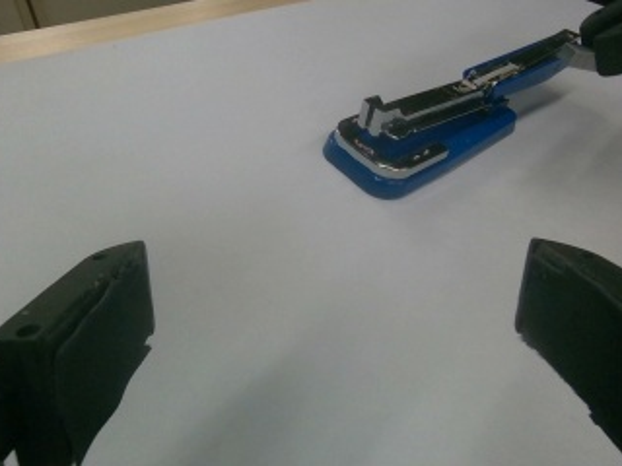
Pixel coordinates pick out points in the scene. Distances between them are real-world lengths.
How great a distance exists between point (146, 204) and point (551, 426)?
0.19 m

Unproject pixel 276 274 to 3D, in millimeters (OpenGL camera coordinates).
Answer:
(-15, -18, -186)

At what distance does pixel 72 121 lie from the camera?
0.797ft

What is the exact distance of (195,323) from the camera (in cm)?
16.5

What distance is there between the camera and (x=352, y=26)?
38.2cm

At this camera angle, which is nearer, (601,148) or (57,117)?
(57,117)

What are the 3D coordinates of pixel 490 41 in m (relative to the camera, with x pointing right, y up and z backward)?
(0.164, 0.175, -0.392)

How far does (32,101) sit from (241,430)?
236 millimetres

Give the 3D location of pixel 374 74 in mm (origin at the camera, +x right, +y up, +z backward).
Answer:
(47, 121, -323)

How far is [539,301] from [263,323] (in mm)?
109

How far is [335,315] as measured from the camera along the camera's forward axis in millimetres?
176

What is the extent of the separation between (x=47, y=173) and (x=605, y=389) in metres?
0.24

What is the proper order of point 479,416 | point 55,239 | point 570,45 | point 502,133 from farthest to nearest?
point 570,45, point 502,133, point 55,239, point 479,416

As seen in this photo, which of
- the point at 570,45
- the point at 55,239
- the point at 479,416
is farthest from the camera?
the point at 570,45

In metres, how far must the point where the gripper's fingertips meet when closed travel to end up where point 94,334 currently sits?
0.06

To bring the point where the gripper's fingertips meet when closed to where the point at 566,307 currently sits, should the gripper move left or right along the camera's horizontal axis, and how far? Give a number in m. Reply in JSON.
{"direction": "right", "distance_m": 0.041}

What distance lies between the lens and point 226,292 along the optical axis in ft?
0.58

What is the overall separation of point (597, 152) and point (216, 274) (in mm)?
262

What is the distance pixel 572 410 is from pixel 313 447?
9.9 cm

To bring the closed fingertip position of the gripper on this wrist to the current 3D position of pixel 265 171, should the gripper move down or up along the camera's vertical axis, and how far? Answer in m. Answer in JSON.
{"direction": "up", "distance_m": 0.041}

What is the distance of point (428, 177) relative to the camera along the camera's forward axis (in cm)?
23.7

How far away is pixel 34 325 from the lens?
60 millimetres

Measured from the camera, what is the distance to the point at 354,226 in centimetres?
21.2

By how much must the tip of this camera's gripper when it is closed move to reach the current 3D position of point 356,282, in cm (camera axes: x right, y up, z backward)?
(1.6, -1.4, -7.4)

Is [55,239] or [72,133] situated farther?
[72,133]

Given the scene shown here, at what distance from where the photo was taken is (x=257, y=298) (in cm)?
17.7
